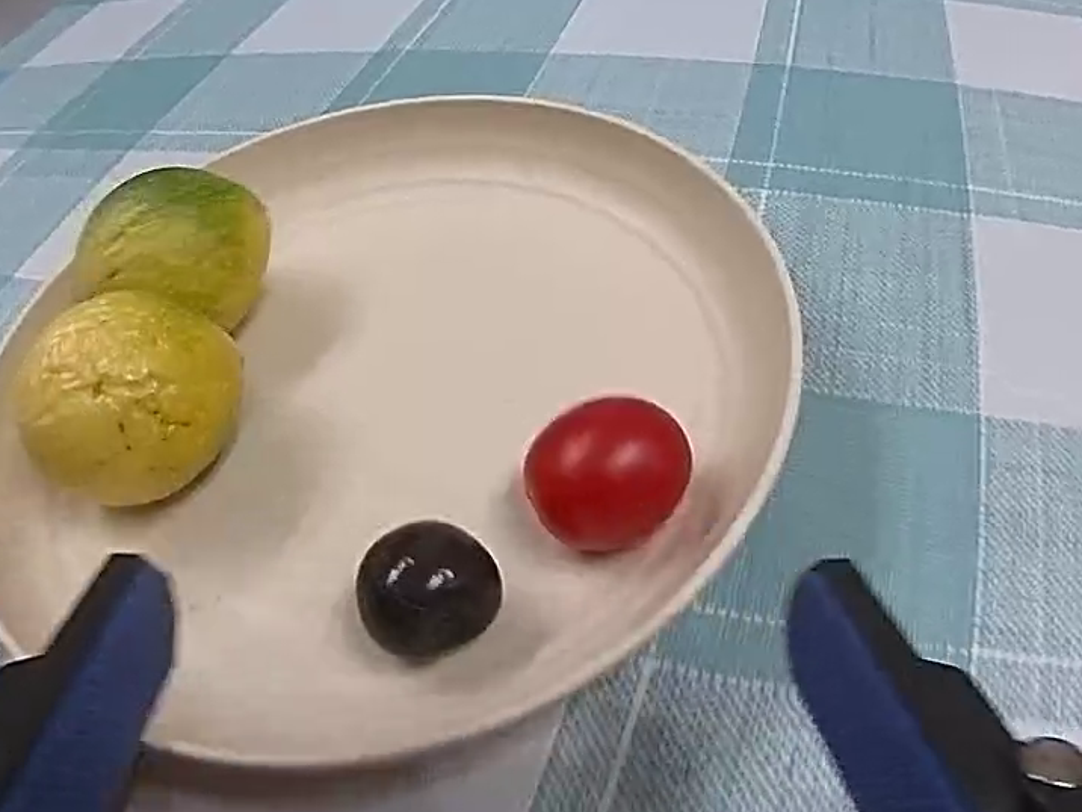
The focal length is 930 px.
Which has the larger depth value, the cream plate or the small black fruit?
The cream plate

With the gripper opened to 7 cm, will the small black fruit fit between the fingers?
Yes

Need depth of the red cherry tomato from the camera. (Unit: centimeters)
Around 17.4 cm

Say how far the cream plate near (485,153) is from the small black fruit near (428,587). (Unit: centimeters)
Around 15.3 cm

